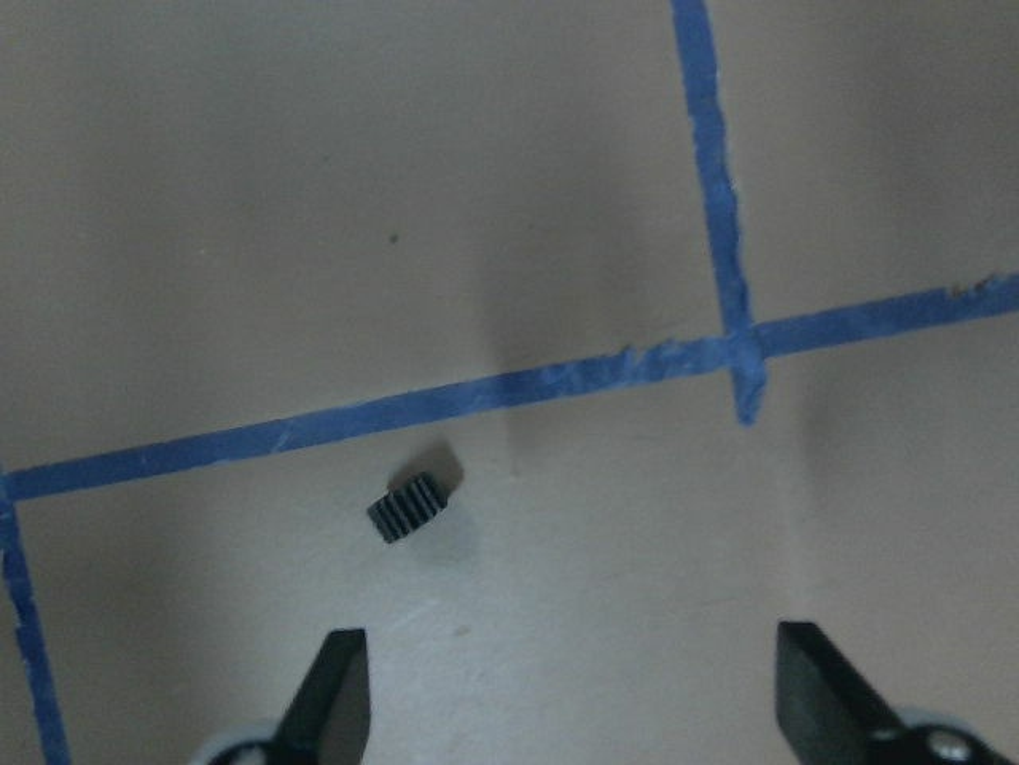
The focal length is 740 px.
If you measured the small dark toothed bearing gear at pixel (416, 502) with a tape, what would you get along its longest side?
A) 9.3cm
B) 2.2cm
C) 4.5cm
Answer: B)
How wide do my fingers need to spread to hold the small dark toothed bearing gear at pixel (416, 502)?
A) 5.6cm
B) 1.3cm
C) 2.7cm
D) 11.7cm
Answer: B)
